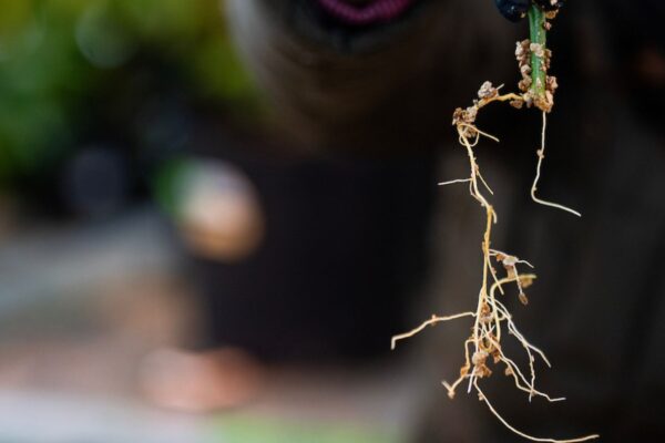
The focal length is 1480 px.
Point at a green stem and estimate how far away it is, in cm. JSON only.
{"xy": [535, 59], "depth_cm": 35.0}
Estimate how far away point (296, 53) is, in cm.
46.4
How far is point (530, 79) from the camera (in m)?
0.350
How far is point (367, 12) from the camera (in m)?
0.437
